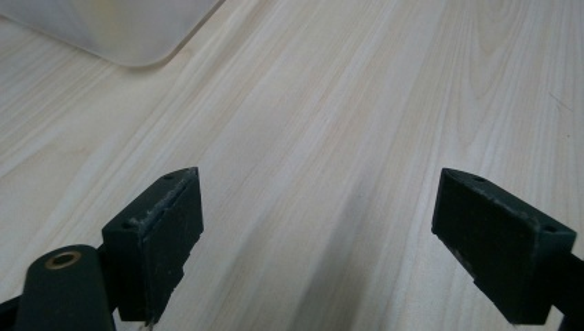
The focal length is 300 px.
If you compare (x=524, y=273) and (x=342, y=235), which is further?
(x=342, y=235)

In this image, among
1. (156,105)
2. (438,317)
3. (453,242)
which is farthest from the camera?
(156,105)

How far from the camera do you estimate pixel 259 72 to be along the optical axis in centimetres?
17.7

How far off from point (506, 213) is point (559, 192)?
0.401ft

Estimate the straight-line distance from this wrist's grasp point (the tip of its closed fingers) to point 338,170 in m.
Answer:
0.041

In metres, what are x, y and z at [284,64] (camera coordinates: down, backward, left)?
(-0.062, -0.181, 0.005)

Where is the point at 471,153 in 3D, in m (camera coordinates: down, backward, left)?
(-0.007, -0.161, -0.097)

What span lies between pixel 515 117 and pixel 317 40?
128 mm

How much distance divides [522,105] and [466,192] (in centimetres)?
14.2

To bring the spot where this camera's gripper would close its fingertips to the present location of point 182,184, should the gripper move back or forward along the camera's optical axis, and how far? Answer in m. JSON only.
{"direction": "back", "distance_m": 0.030}

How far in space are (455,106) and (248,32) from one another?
135mm

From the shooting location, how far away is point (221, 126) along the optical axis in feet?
0.519

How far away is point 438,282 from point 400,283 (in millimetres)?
17

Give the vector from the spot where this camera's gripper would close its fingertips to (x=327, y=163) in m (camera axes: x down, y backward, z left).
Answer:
(-0.009, -0.039, -0.008)

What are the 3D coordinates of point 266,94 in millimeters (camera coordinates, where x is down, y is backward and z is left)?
(-41, -170, 15)

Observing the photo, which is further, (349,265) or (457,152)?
(457,152)

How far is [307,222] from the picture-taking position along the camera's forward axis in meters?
0.138

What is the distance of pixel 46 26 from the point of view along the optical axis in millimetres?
158

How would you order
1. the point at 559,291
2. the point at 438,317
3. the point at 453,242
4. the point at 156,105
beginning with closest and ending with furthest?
the point at 559,291
the point at 453,242
the point at 438,317
the point at 156,105

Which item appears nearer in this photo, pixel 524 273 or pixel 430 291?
pixel 524 273

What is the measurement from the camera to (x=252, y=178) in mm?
146

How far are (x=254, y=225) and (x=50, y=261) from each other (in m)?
0.082

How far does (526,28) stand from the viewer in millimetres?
214

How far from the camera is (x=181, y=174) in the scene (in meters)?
0.089

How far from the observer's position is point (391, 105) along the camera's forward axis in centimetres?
17.3

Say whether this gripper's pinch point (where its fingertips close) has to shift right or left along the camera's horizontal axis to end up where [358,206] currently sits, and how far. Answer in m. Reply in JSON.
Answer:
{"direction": "right", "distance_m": 0.022}

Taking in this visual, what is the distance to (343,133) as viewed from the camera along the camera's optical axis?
0.531 ft
